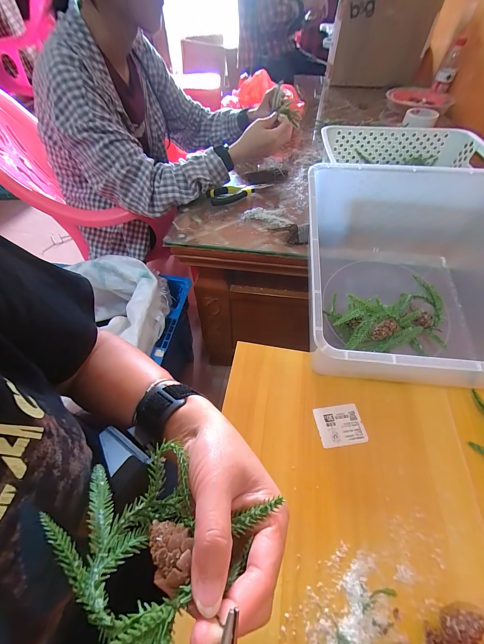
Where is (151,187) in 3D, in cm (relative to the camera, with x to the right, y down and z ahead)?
(-20.1, -29.9, 59.2)

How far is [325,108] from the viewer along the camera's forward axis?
1132 mm

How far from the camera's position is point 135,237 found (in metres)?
0.783

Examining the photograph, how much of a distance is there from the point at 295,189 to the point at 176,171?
0.281 meters

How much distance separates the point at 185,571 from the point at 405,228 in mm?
527

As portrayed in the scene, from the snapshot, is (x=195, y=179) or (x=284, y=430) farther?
(x=195, y=179)

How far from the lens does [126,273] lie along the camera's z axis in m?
0.704

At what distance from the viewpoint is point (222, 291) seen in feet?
2.110

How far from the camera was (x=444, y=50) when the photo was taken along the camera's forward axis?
1288 millimetres

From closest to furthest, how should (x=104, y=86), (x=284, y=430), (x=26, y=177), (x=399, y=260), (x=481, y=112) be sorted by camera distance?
1. (x=284, y=430)
2. (x=399, y=260)
3. (x=104, y=86)
4. (x=26, y=177)
5. (x=481, y=112)

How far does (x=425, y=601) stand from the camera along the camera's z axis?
0.247 metres

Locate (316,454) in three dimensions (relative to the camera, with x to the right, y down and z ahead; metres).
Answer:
(0.090, 0.160, 0.322)

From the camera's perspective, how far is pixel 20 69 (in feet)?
5.644

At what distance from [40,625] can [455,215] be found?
2.099 ft

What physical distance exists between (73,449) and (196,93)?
204.9 cm

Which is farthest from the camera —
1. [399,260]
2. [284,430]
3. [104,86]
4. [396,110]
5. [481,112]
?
[396,110]

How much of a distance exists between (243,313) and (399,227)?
15.27 inches

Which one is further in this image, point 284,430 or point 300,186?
point 300,186

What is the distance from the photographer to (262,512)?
15.8 centimetres

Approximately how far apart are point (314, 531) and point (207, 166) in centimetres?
65.5

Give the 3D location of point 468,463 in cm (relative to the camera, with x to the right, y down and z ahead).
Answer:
(26.9, 16.8, 31.9)

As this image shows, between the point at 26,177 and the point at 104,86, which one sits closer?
the point at 104,86

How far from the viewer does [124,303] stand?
0.886 m
